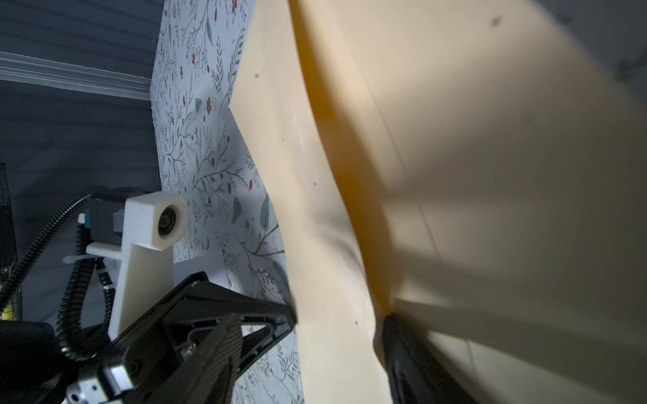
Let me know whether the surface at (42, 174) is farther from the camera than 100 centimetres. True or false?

False

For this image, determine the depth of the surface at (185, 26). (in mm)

About 307 millimetres from the camera.

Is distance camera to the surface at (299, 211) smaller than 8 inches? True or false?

True

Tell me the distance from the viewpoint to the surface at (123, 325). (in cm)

14.4 centimetres, roughly.

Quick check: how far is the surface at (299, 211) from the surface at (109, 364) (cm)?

Somewhere around 12.6 centimetres.

